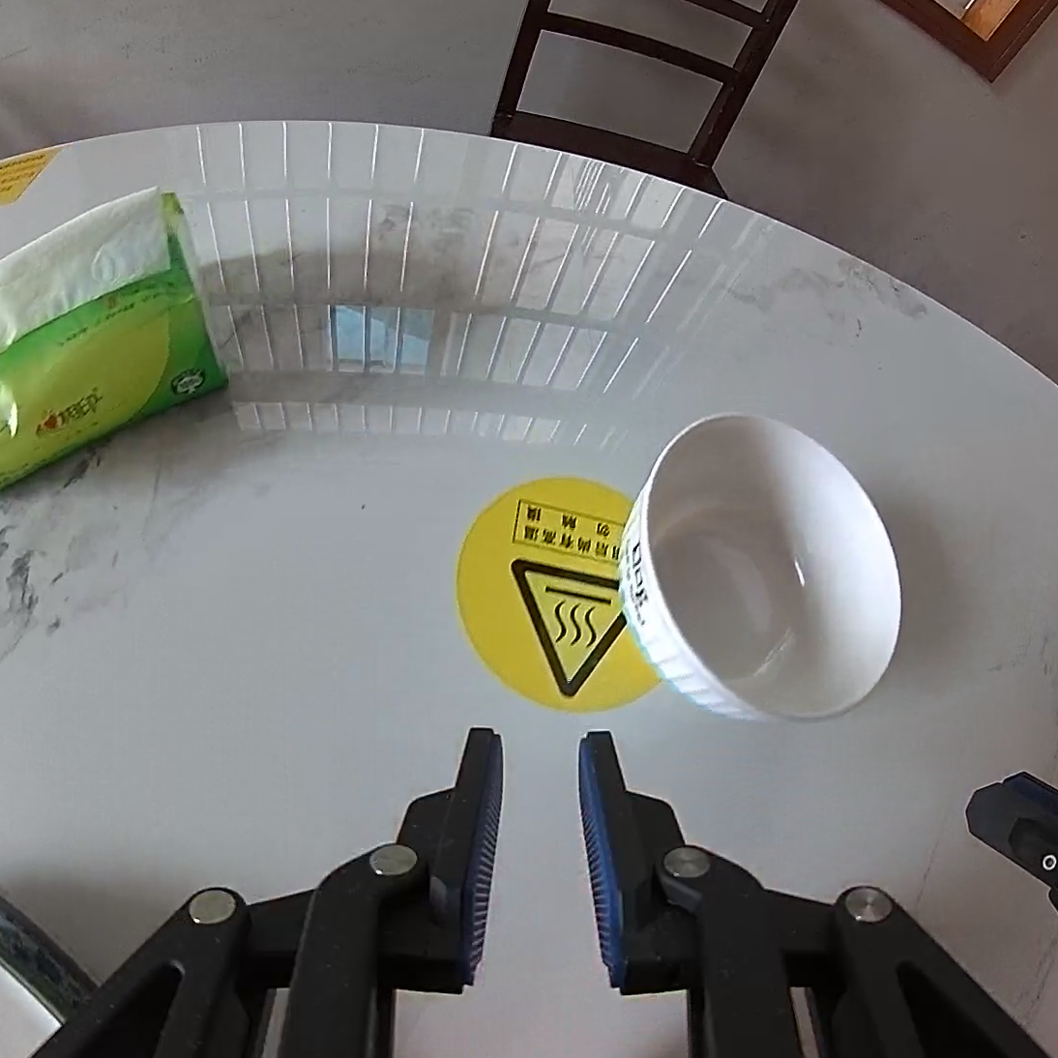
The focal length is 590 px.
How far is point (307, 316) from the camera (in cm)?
24.6
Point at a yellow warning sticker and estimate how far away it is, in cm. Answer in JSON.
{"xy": [539, 602], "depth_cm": 23.1}
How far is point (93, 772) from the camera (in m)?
0.167
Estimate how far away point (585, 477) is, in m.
0.254
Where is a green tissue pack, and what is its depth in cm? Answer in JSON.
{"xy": [82, 337], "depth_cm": 15.6}
